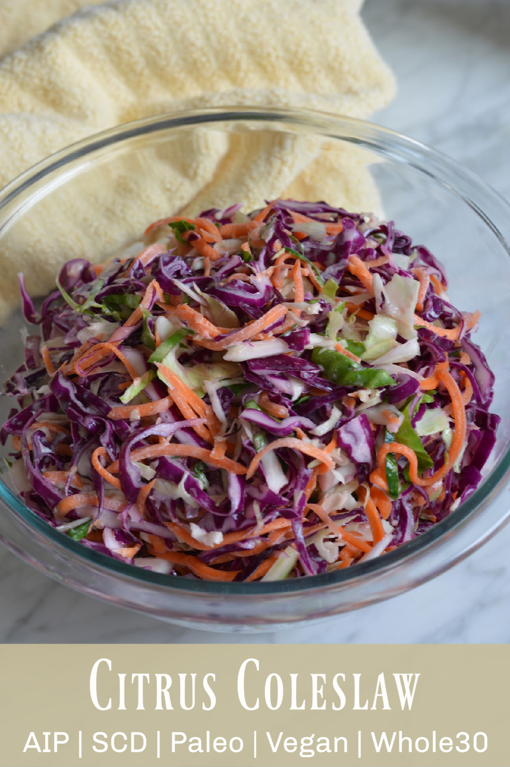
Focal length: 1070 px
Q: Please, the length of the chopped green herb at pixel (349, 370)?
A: approximately 1.4 inches
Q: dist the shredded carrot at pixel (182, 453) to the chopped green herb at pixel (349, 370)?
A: approximately 3.0 inches
